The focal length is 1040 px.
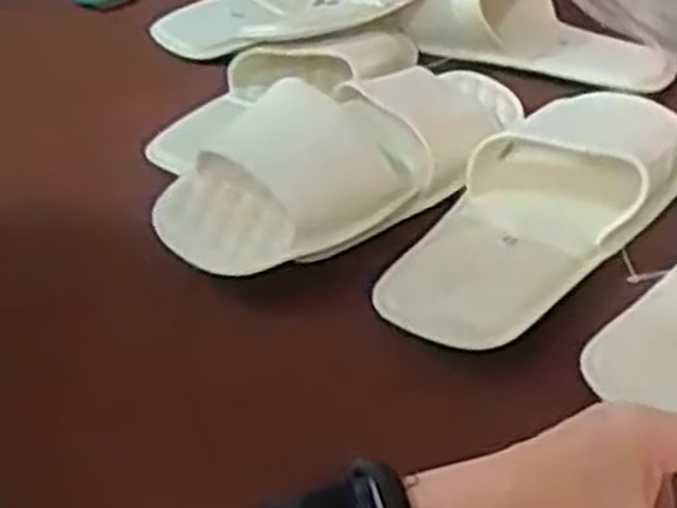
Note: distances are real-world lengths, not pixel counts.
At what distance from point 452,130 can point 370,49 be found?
0.361 feet

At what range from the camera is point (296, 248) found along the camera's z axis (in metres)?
0.605

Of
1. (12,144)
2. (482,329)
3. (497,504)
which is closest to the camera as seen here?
(497,504)

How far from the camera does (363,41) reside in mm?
761

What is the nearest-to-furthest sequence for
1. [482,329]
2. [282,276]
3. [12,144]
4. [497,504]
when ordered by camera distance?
[497,504] < [482,329] < [282,276] < [12,144]

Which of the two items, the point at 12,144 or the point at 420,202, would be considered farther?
the point at 12,144

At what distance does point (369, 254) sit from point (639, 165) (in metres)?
0.169

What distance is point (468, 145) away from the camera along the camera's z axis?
2.220ft

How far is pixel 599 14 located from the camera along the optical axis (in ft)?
2.734

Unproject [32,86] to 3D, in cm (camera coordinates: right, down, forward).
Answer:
(-23.7, -13.0, 82.2)

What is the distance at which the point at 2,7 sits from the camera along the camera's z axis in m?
0.883

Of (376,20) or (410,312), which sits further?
(376,20)

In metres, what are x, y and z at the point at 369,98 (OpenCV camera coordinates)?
(0.021, -0.105, 0.704)

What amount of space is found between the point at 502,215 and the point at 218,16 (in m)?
0.351

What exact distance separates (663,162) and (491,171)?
109 millimetres

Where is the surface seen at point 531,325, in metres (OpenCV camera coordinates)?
(0.104, 0.038, 0.558)

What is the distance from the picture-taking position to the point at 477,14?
79.1 centimetres

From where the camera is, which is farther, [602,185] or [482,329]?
[602,185]

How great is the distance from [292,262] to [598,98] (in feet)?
0.880

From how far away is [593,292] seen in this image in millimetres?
589

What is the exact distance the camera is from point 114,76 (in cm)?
81.2

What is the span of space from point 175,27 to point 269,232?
32.6 centimetres

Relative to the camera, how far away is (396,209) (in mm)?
649
